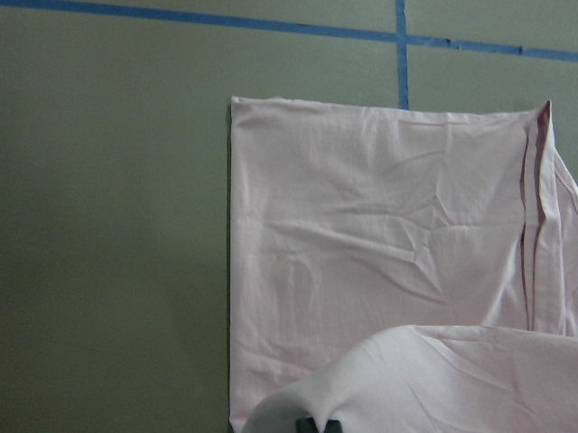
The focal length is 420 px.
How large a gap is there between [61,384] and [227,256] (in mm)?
158

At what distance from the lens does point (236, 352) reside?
33.9 centimetres

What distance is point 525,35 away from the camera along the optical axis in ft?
1.397

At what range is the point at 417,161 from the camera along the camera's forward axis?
15.24 inches

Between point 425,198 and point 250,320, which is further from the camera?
point 425,198

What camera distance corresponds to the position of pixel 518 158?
40.2 centimetres

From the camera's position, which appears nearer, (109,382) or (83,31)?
(109,382)

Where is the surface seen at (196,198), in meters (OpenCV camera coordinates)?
(-0.079, -0.018, 0.355)

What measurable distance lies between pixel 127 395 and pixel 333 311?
175 mm

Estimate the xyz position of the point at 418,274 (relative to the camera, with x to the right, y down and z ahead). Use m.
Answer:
(0.114, 0.049, 0.370)

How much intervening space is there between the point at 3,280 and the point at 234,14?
298 mm

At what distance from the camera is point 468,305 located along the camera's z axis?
371mm

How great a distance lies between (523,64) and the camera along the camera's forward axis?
16.52 inches

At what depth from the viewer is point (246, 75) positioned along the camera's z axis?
37.8cm

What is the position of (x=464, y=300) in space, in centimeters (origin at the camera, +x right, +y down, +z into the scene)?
(15.5, 7.3, 37.2)

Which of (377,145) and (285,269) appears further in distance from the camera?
(377,145)

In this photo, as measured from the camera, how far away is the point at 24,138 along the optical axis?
13.54 inches

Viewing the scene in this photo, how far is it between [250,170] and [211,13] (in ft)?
0.497

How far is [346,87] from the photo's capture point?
389mm

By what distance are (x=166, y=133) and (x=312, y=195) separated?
13.6cm

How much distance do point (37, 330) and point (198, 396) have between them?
0.134m
